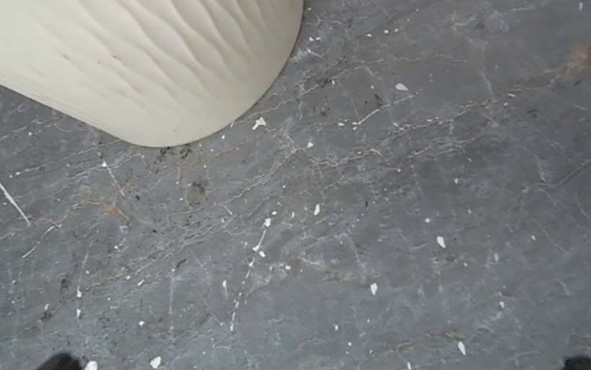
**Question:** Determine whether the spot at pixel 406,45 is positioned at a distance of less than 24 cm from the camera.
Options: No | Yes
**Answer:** No

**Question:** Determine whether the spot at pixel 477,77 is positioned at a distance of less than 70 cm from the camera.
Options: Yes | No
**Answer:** Yes

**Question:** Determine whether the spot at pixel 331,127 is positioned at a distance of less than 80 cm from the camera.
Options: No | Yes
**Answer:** Yes

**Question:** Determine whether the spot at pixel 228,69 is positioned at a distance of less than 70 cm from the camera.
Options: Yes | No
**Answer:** Yes

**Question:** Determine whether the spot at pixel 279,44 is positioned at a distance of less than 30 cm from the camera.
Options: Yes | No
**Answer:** No

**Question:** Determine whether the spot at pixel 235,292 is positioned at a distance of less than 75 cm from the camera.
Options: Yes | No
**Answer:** Yes

